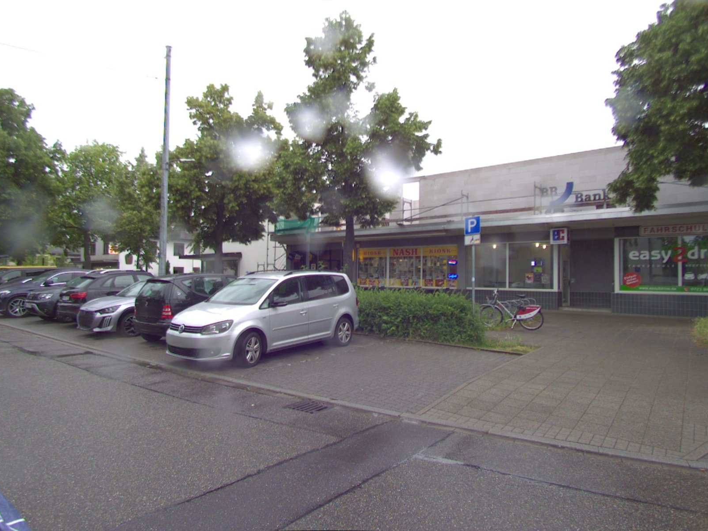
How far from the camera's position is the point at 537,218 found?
17986 mm

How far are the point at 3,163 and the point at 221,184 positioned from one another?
13426 millimetres

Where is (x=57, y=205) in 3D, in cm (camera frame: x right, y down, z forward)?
(-1986, -391, 2852)

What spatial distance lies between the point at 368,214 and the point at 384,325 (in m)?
9.36

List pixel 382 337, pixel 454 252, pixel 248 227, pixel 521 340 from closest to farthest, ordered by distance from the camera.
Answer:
1. pixel 521 340
2. pixel 382 337
3. pixel 454 252
4. pixel 248 227

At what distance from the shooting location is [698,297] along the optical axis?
53.0 ft

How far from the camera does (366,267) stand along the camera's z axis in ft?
82.4

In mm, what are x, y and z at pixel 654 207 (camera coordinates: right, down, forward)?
(8609, -1631, 13186)

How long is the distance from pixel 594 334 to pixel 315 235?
16071 mm

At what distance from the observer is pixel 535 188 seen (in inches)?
751

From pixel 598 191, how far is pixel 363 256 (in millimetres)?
11761

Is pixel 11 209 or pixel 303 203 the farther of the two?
pixel 11 209

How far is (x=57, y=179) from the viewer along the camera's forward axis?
2802 centimetres

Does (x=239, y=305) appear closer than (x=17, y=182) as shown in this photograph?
Yes

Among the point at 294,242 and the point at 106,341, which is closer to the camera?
the point at 106,341

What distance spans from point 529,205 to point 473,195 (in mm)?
2535

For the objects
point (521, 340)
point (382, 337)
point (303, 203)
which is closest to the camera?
point (521, 340)

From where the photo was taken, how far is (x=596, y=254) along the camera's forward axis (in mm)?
19497

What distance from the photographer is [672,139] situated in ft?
34.2

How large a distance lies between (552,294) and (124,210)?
29596 millimetres

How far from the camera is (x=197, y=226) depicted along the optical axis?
23.9 metres

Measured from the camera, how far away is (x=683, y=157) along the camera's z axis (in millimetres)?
10571

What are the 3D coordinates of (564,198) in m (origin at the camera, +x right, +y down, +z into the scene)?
(8.03, -2.49, 17.37)
